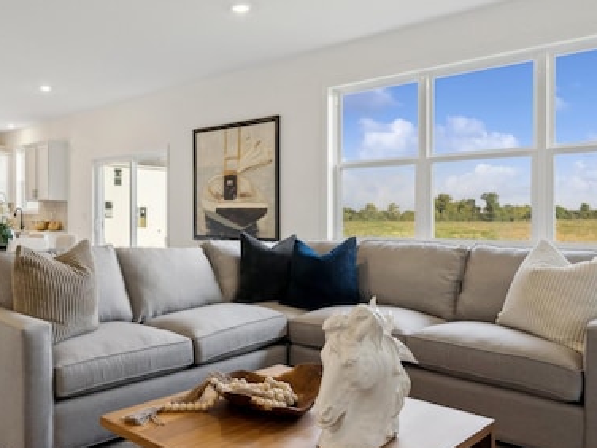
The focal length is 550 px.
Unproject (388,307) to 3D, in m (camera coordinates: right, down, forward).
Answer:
(0.54, 0.52, 3.53)

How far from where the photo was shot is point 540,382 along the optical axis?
2509mm

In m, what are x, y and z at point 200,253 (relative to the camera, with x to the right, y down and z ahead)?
(-0.69, 0.20, 3.78)

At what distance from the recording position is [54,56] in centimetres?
485

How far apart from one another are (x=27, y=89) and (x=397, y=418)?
588cm

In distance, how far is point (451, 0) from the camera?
3947 millimetres

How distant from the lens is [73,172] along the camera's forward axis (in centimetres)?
763

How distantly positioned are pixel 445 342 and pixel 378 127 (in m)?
2.43

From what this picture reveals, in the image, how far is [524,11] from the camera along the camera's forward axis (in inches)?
156

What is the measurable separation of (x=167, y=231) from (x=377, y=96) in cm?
290

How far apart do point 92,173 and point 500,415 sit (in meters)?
6.17

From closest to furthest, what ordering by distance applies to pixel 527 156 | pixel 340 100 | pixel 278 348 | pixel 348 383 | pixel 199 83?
pixel 348 383, pixel 278 348, pixel 527 156, pixel 340 100, pixel 199 83

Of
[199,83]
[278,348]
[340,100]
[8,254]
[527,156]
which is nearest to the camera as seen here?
[8,254]

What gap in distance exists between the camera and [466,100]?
4.37 m

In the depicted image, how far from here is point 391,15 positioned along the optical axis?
13.7 feet

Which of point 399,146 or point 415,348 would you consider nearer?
point 415,348

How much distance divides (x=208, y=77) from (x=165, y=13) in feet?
5.91

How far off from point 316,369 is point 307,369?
0.04 metres

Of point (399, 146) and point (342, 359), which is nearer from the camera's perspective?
point (342, 359)

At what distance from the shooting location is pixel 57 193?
7.69m

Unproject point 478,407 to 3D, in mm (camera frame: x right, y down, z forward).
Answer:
(823, 854, 2710)

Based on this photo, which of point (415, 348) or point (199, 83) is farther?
point (199, 83)

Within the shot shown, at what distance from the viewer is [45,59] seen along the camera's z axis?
16.2 feet
